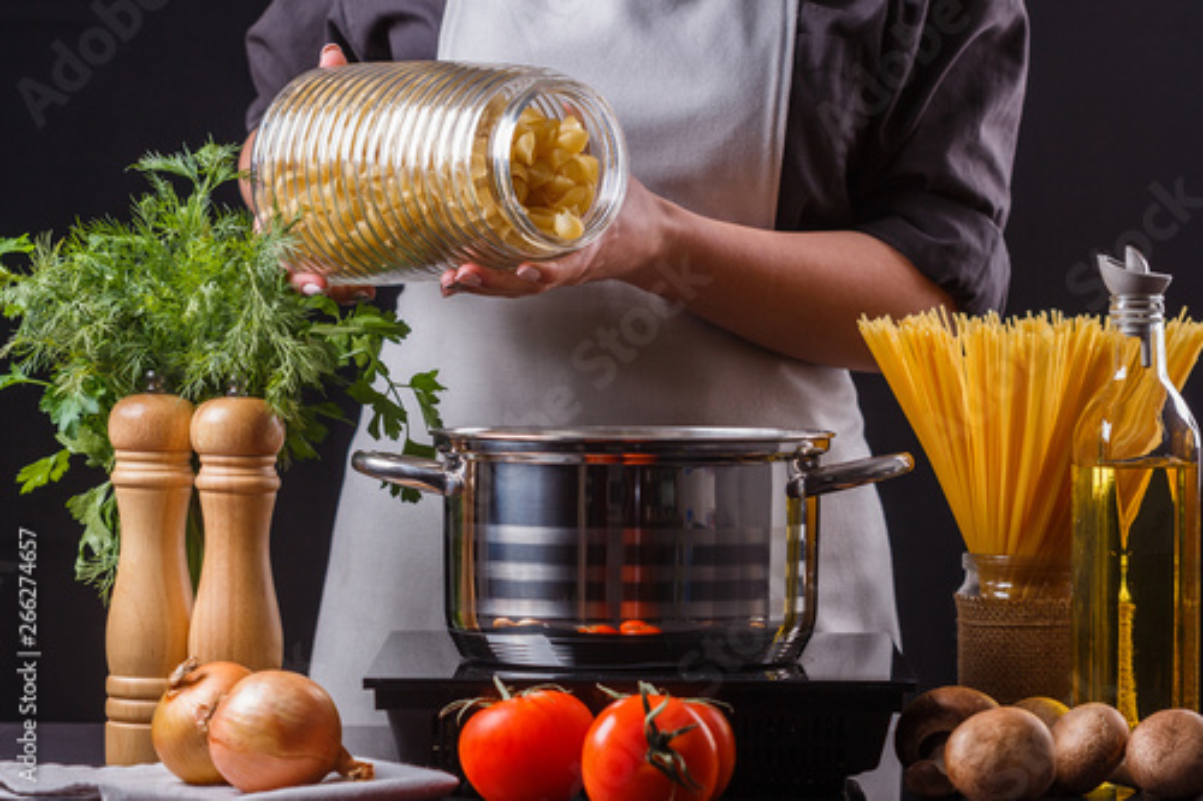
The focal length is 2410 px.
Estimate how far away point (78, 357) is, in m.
1.43
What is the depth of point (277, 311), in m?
1.41
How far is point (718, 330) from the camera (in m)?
1.94
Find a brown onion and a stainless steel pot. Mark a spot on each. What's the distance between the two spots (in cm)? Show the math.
Brown onion: at (280, 734), depth ≈ 131.5 cm
Stainless steel pot: at (631, 542), depth ≈ 138.9 cm
Difference across the image ≈ 21.7 cm
Depth difference = 138.9 − 131.5 = 7.4 cm
Straight-line distance = √(difference across the image² + depth difference²) = √(21.7² + 7.4²) = 22.9 cm
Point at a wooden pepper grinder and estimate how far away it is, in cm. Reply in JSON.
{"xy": [147, 566], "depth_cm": 142.5}
